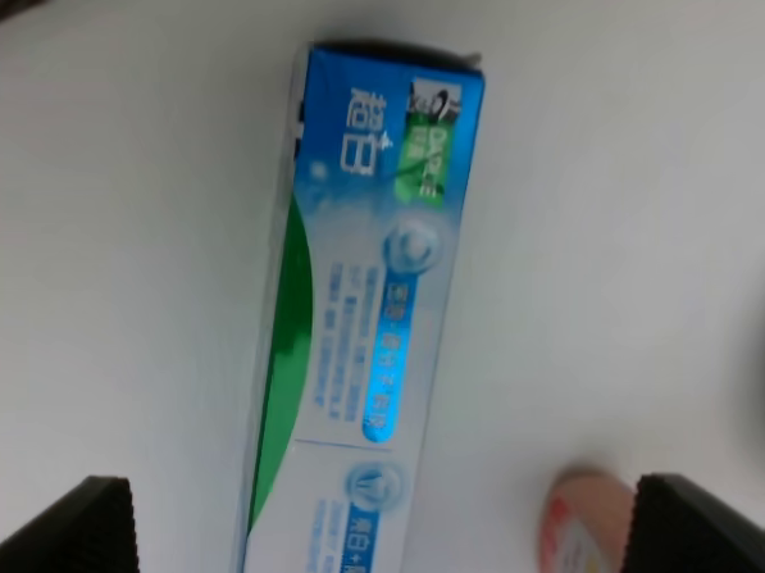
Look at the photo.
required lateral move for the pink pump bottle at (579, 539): right
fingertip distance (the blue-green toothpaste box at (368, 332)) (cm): 9
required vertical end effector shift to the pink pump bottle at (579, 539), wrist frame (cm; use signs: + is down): +9
